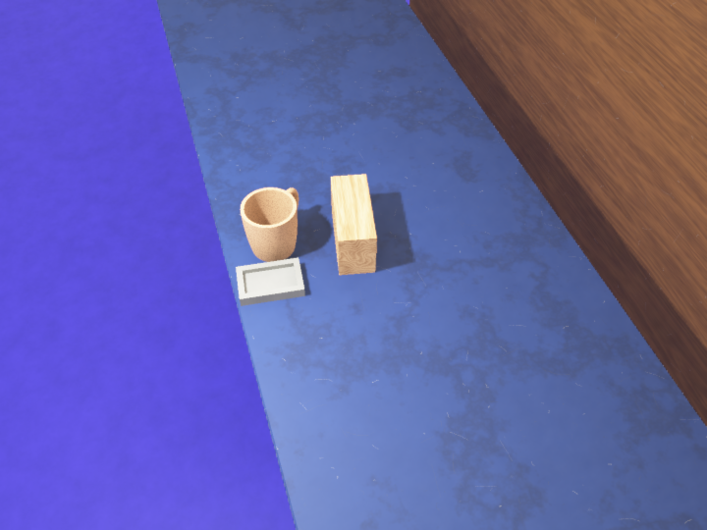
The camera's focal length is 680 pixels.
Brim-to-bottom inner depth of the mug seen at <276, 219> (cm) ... 8cm
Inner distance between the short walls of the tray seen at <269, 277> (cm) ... 7cm
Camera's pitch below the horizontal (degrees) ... 51 deg
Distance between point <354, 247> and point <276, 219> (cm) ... 15cm
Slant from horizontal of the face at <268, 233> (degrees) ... 89 deg
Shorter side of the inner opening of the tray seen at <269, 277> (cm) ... 4cm
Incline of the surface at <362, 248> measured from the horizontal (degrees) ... 90 deg
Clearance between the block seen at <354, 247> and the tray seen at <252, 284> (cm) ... 5cm
